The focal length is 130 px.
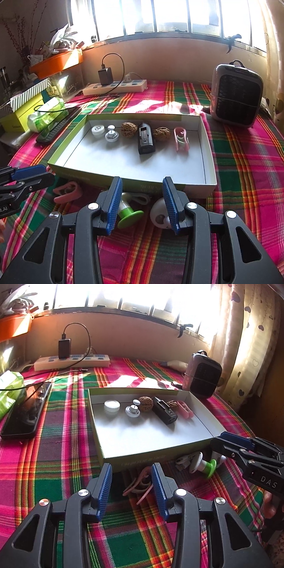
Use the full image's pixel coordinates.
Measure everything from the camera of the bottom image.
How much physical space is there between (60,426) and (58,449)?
0.05m

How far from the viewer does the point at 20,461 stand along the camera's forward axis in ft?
0.40

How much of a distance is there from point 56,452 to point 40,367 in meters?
0.34

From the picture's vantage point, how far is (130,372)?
40.5 centimetres

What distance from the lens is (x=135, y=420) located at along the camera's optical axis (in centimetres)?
23.7

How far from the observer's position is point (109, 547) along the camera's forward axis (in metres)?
0.09

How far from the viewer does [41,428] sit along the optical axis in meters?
0.17

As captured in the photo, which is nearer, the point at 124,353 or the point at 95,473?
the point at 95,473

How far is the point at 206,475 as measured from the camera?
0.19m

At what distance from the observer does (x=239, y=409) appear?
0.87 m

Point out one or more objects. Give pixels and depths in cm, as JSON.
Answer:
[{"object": "power strip", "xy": [72, 360], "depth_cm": 34.0}, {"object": "phone", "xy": [24, 413], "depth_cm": 16.8}, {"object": "shallow white box", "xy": [142, 458], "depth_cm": 15.2}]

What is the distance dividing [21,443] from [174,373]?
1.853 feet

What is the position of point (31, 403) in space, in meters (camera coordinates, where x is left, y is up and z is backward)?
(0.205, 0.047, -0.189)

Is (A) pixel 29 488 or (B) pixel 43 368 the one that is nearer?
(A) pixel 29 488

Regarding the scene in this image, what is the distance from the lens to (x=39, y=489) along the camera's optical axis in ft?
0.36

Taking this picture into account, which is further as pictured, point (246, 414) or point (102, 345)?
point (246, 414)

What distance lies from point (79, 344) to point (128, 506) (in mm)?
577

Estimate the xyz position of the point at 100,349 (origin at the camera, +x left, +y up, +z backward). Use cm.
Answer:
(16.7, 32.8, -48.4)
